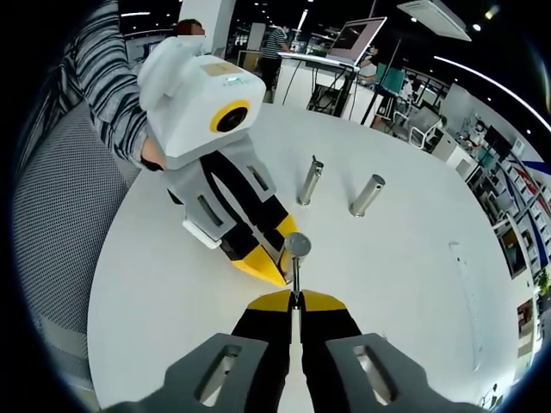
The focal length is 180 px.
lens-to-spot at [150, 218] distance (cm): 17.4
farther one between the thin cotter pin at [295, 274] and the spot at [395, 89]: spot at [395, 89]
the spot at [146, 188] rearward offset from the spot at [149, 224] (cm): 2.9
